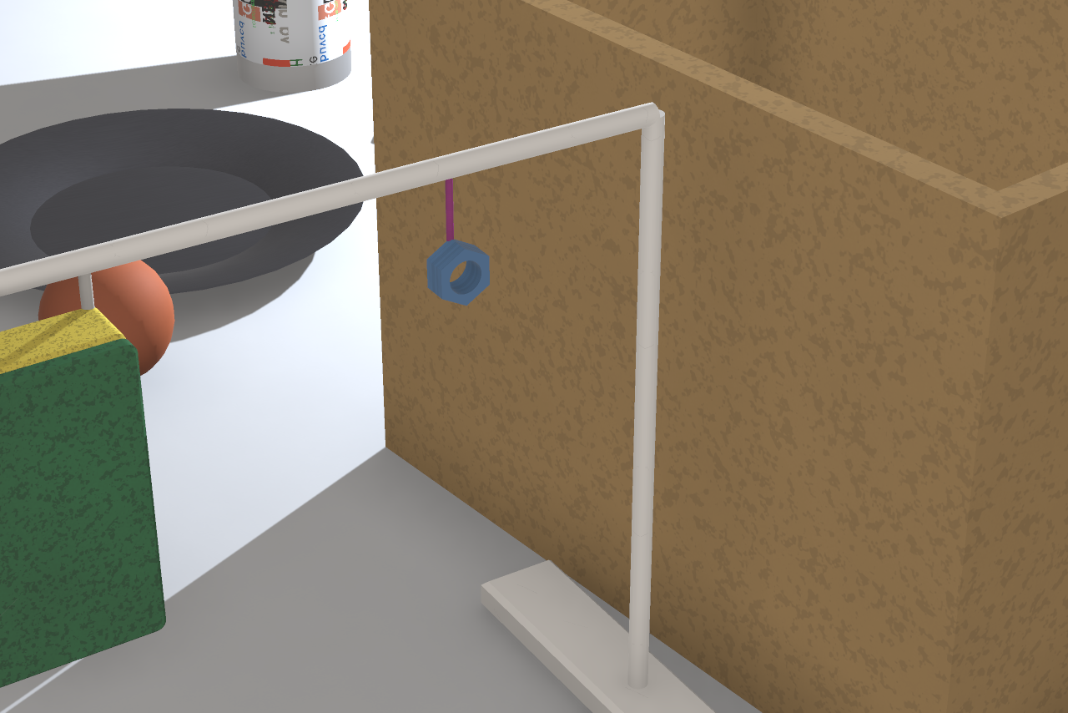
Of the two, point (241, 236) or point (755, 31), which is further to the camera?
point (241, 236)

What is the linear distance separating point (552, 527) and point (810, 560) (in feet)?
0.467

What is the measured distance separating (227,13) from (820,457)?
726 mm

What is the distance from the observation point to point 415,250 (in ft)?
2.883

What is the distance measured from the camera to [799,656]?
2.524 feet

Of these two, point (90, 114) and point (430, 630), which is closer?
point (430, 630)

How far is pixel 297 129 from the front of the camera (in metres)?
1.178

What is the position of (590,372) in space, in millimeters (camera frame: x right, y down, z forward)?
(20, 6, 813)

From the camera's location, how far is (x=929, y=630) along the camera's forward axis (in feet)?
2.340

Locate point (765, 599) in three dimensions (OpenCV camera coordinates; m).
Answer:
(0.077, 0.081, 0.774)

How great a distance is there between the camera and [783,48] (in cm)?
96.2

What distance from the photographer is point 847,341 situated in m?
0.700

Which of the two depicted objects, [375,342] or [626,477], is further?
[375,342]

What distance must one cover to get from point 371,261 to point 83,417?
1.636 ft

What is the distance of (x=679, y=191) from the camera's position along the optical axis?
74.1 centimetres

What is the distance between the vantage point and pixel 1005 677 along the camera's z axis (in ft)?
2.407

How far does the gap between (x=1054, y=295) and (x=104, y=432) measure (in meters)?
0.272
